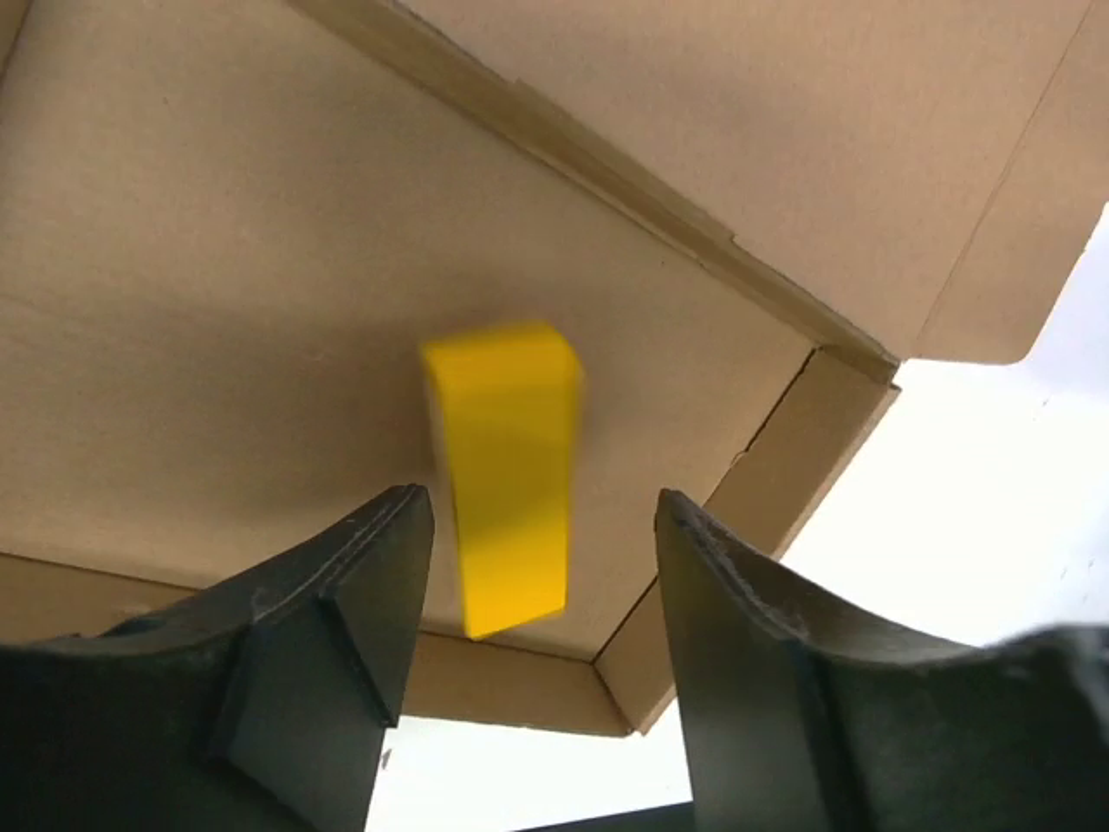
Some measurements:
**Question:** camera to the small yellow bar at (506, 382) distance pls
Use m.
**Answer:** 0.149 m.

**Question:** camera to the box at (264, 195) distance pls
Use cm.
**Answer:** 13.3 cm.

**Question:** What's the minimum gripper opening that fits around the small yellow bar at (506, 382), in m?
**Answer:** 0.030 m.

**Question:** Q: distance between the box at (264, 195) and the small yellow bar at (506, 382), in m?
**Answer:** 0.061 m.

